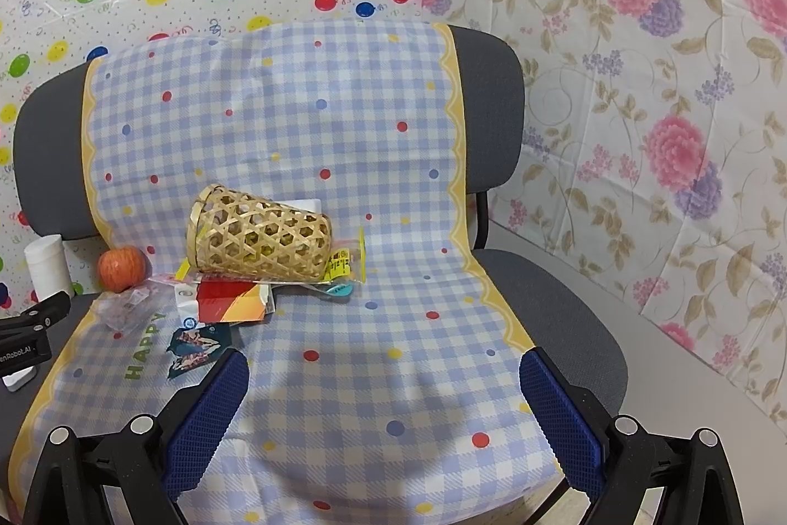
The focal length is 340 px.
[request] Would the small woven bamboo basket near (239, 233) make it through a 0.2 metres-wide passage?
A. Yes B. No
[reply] A. Yes
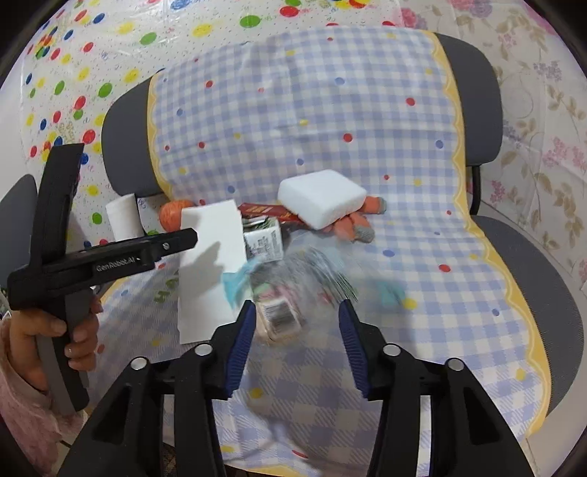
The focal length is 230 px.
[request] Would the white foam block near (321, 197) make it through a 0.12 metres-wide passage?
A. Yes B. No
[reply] A. Yes
